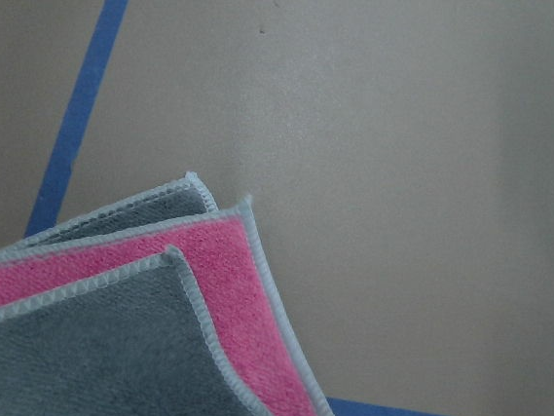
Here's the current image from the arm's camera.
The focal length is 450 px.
Prompt: Give the depth of point 210,405 relative to the camera.
Response: about 18.4 cm

Prompt: Give the depth of point 369,104 relative to the camera.
Response: about 26.8 cm

Prompt: Give the depth of point 411,320 relative to the camera.
Response: about 25.0 cm

Prompt: Give the depth of point 56,406 relative to the camera.
Response: about 17.2 cm

Prompt: Give the depth of point 543,80 relative to the camera.
Response: about 32.5 cm

